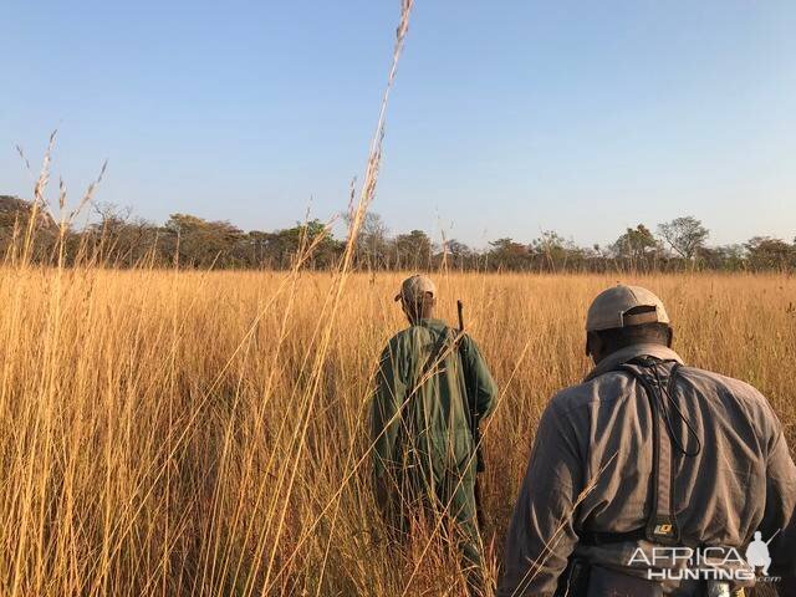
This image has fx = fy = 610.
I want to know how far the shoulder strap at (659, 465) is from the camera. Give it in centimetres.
~143.5 cm
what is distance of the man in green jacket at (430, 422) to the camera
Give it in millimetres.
~2620 mm
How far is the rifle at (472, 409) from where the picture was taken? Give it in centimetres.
~283.9 cm
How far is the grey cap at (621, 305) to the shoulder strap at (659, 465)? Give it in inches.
~16.3 in
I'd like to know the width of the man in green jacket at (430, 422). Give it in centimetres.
~51.0 cm
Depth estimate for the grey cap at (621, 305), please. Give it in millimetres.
~1609 mm
